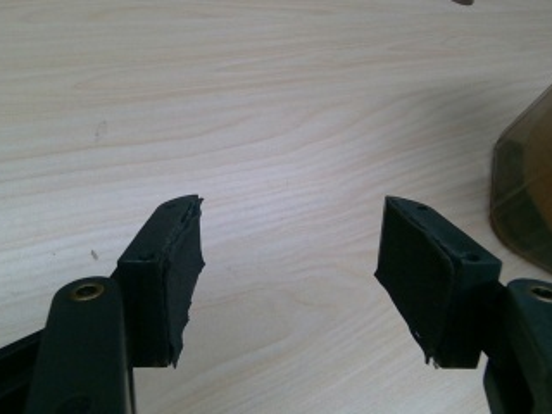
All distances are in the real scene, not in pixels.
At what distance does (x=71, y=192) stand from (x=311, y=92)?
0.189 meters

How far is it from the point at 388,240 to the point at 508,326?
1.54 inches

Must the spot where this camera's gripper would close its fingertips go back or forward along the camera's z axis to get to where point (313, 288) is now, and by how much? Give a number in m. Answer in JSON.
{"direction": "forward", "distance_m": 0.101}

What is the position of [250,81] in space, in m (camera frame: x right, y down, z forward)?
(-0.019, -0.095, 0.284)

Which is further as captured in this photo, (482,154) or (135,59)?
(482,154)

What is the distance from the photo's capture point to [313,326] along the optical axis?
8.02 inches

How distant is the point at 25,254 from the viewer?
0.585ft

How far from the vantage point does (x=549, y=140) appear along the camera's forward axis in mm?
256

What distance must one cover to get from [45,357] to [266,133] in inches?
8.85

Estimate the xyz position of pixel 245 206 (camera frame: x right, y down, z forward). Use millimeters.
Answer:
(-19, 0, 229)

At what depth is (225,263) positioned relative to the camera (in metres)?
0.207

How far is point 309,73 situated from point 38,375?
0.978 ft

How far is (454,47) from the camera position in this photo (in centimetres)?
39.7

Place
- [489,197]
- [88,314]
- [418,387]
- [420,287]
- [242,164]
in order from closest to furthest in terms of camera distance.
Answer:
[88,314], [420,287], [418,387], [242,164], [489,197]

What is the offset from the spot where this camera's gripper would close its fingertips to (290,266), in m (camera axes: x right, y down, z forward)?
(0.003, 0.027, 0.104)

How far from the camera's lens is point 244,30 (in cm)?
31.3

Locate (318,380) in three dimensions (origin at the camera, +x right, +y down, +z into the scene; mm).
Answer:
(21, 88, 191)

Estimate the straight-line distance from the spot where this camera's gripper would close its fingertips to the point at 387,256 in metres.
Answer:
0.028

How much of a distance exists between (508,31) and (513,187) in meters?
0.278

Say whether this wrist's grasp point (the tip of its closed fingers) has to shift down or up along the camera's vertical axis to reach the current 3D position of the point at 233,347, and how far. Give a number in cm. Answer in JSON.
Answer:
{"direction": "down", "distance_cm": 6.3}

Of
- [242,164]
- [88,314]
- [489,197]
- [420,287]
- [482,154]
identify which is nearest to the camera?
[88,314]

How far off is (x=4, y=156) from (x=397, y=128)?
27.2 centimetres

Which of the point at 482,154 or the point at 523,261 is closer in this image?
the point at 523,261

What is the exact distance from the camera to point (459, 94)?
0.356 meters

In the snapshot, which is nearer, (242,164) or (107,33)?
(242,164)

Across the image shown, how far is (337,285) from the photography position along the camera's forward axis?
0.723ft

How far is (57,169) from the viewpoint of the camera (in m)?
0.205
